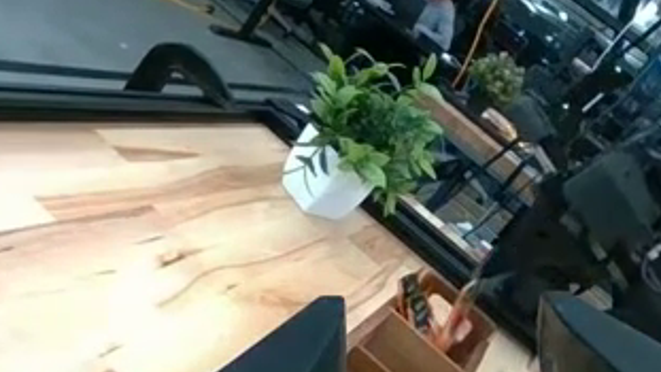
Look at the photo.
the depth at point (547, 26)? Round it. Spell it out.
Three hundred fifty-four centimetres
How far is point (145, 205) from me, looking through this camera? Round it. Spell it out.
Fifty centimetres
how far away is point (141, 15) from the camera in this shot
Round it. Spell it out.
Three hundred seventy-seven centimetres
